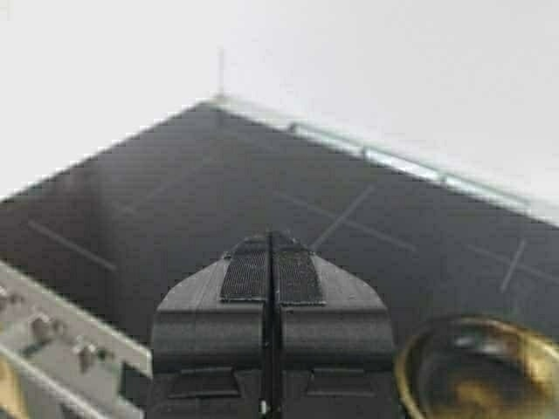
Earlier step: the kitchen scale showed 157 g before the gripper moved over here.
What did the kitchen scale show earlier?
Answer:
The kitchen scale showed 157 g.
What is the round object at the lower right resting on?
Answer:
The black stovetop surface
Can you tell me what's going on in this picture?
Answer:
A black gripper reaches over a dark stovetop with white line markings, with a round, gold-rimmed dark pan at the lower right and control knobs along the left edge.
Can you measure the pan near <476, 367> to the spot at pixel <503, 191> in cm? Just the number.
Answer:
36.9
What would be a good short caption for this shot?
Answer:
Gripper above a kitchen stove
